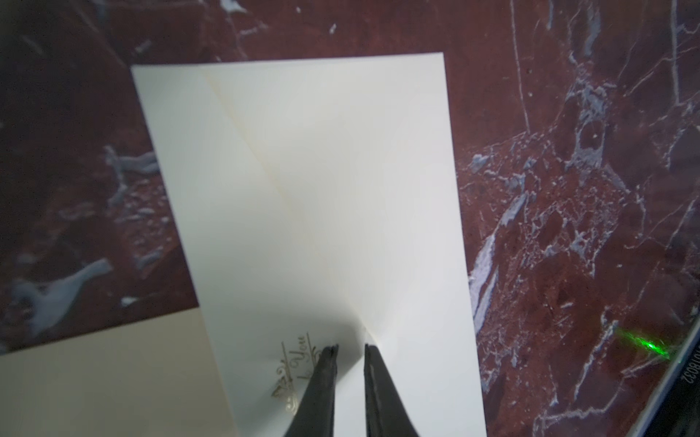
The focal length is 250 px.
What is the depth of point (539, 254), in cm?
13.5
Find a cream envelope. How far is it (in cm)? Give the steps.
Location: (322, 169)
Edges: (188, 265), (461, 234)
Apparent size = √((461 − 188)² + (265 − 234)²) = 275 px
Actual size ≈ 11.3 cm
Distance = focal length × actual size / apparent size = 250 × 11.3 / 275 = 10.3 cm
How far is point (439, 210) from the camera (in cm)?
11.2
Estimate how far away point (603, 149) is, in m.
0.144
